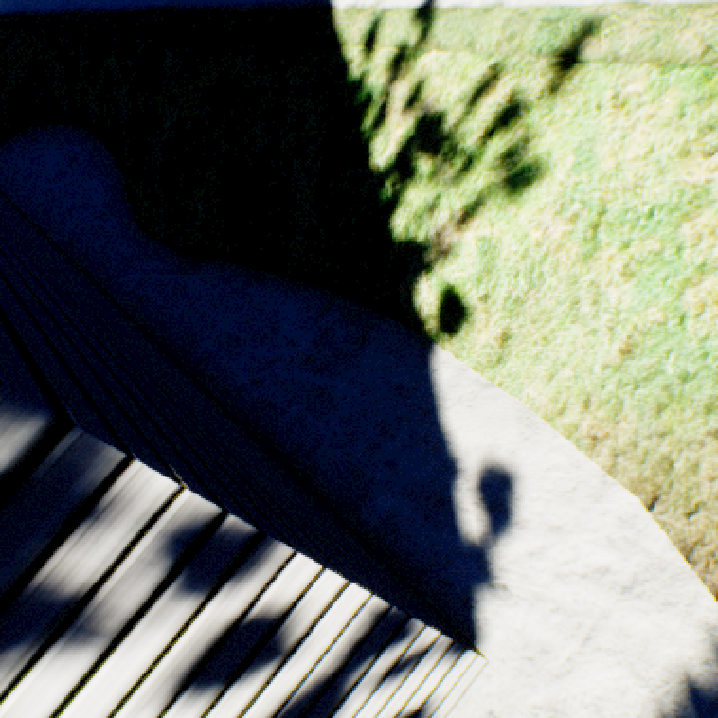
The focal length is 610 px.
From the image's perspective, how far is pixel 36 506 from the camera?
114cm

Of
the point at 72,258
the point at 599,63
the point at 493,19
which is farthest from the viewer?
the point at 72,258

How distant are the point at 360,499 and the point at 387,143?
2591 mm

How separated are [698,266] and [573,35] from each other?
160 centimetres

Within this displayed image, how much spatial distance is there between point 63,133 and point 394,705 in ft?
37.3

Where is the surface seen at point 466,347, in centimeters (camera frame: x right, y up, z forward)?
(69, 7, 407)

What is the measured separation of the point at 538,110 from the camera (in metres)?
3.79

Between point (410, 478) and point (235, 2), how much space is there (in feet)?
18.8

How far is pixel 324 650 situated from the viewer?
205 centimetres

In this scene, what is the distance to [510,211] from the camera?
380cm

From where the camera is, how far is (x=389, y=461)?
3.94 metres

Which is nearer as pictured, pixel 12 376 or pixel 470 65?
pixel 12 376

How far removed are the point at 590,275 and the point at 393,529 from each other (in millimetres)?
1833

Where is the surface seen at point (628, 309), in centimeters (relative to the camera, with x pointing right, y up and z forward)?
(137, 25, 327)

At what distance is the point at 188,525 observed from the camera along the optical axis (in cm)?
142

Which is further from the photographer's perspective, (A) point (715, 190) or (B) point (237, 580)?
(A) point (715, 190)

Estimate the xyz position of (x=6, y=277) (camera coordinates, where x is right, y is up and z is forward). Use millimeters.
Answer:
(-1275, 293, 2084)

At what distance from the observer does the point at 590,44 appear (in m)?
3.57

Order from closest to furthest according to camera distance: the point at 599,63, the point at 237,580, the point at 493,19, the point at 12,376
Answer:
the point at 12,376 → the point at 237,580 → the point at 599,63 → the point at 493,19

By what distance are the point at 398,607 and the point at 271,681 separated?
580 millimetres

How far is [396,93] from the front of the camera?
15.0 feet

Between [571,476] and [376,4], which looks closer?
[571,476]

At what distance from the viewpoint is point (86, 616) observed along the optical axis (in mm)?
1329
